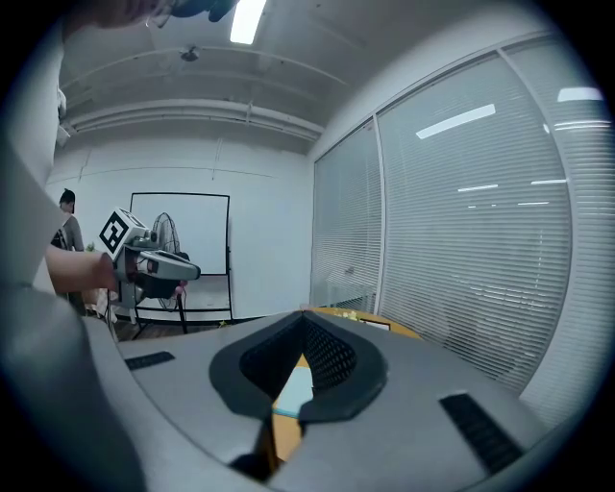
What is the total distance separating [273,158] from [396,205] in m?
1.90

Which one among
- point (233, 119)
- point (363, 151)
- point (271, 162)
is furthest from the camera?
point (271, 162)

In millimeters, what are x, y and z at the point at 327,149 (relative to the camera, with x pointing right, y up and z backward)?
(278, 1195, -1682)

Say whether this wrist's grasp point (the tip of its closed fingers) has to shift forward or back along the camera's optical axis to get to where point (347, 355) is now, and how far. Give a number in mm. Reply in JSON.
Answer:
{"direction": "back", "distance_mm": 46}

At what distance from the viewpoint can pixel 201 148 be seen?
158.6cm

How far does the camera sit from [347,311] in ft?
3.40

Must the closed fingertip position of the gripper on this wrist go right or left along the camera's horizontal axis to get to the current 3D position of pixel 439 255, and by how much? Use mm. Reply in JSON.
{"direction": "right", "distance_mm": 770}

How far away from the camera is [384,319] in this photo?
92.5 centimetres

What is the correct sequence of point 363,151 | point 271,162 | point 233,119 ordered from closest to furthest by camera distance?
point 363,151
point 233,119
point 271,162

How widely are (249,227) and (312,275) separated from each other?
1.12 metres

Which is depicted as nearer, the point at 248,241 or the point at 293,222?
the point at 248,241

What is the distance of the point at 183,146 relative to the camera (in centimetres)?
146.5

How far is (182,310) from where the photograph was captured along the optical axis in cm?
101.7

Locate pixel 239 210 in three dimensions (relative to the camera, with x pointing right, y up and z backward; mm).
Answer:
(-905, 428, -1878)

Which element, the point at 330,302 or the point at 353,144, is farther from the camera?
the point at 330,302

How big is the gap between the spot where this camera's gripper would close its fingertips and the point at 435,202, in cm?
99.8

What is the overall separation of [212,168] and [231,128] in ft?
2.38

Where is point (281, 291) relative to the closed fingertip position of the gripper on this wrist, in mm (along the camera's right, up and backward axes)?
(-370, -709, -2044)

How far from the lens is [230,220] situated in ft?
6.02

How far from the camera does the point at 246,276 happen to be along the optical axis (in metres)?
1.95

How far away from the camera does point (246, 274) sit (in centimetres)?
194.7

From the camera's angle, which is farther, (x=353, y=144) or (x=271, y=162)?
(x=271, y=162)

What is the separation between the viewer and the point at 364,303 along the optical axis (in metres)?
1.16

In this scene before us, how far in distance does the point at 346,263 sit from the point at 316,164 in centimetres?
148.1

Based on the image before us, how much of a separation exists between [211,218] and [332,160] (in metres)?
1.58

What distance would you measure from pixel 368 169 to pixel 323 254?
1.08m

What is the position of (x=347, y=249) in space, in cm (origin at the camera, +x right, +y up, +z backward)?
(41.1, -7.2, -139.7)
